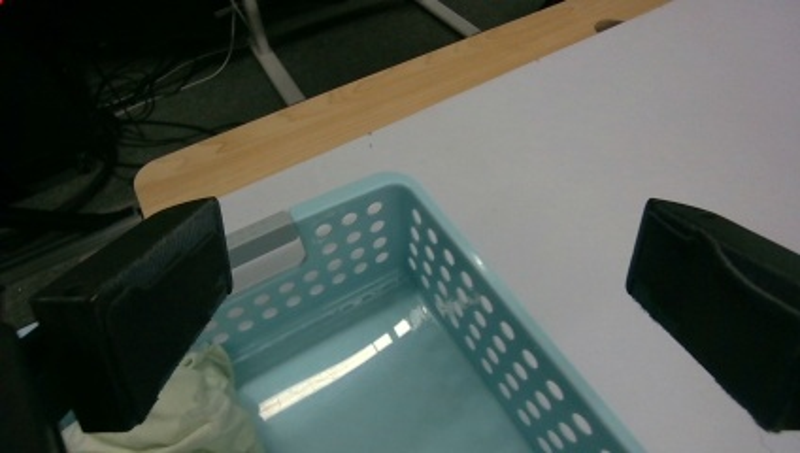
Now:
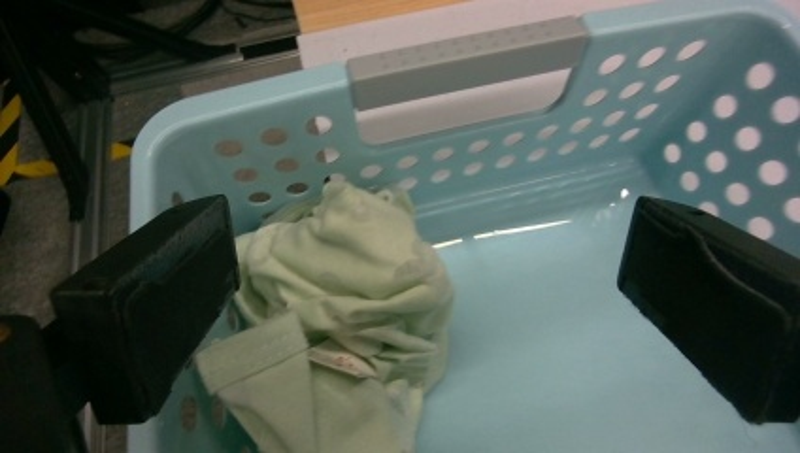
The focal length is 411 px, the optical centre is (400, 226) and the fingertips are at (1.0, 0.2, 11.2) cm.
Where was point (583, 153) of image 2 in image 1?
[356, 277]
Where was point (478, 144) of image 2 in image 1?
[260, 298]
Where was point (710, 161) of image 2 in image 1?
[425, 268]
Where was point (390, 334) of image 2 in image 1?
out of view
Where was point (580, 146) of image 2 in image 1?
[348, 274]
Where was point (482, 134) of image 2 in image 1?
[258, 292]
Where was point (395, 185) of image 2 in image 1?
[208, 343]
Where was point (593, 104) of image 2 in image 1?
[332, 252]
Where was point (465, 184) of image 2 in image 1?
[271, 323]
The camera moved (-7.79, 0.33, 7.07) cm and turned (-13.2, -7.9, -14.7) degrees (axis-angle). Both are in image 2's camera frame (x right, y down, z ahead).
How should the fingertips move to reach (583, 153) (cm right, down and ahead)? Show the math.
Match in image 1: (356, 277)
Lens distortion: small
Corrected for the turn = (356, 277) rotated by (13.2, 7.9, 14.7) degrees = (413, 177)
Disparity in x = 413 - 583 = -170 px
Pixels from centre = 413 - 400 = 13 px
Depth = (focal length * move right - pixels from centre * move ahead) / disparity = (411 * (-7.79) - 13 * 7.07) / (-170) = (-3201.69 - 91.91) / (-170) = -3293.6 / (-170) = 19.4 cm
Right of the camera = (x - centre x) * depth / focal length = (583 - 400) * 19.4 / 411 = 8.6 cm
Down from the camera = (y - centre y) * depth / focal length = (153 - 226) * 19.4 / 411 = -3.4 cm
Offset = (right, down, depth) - fingertips = (8.6, -3.4, 19.4) - (1.0, 0.2, 11.2) = (7.6, -3.6, 8.2) cm
Would the fingertips close on that exact spot? no
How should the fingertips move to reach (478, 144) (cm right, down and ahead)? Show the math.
Match in image 1: (260, 298)
Lens distortion: small
Corrected for the turn = (260, 298) rotated by (13.2, 7.9, 14.7) degrees = (320, 173)
Disparity in x = 320 - 478 = -158 px
Pixels from centre = 320 - 400 = -80 px
Depth = (focal length * move right - pixels from centre * move ahead) / disparity = (411 * (-7.79) - (-80) * 7.07) / (-158) = (-3201.69 - (-565.6)) / (-158) = -2636.09 / (-158) = 16.7 cm
Right of the camera = (x - centre x) * depth / focal length = (478 - 400) * 16.7 / 411 = 3.2 cm
Down from the camera = (y - centre y) * depth / focal length = (144 - 226) * 16.7 / 411 = -3.3 cm
Offset = (right, down, depth) - fingertips = (3.2, -3.3, 16.7) - (1.0, 0.2, 11.2) = (2.2, -3.5, 5.5) cm
Would the fingertips close on that exact spot? no
